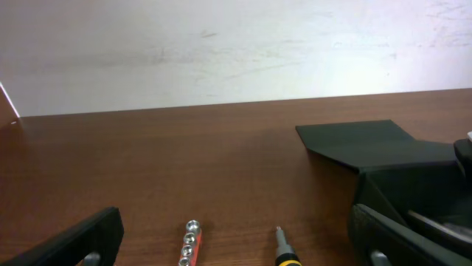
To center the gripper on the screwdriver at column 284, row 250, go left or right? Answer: right
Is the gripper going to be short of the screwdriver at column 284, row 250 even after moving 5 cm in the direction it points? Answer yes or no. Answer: Yes.
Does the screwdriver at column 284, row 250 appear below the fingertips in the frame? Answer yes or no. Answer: Yes.
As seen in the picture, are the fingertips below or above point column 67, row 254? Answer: Above.
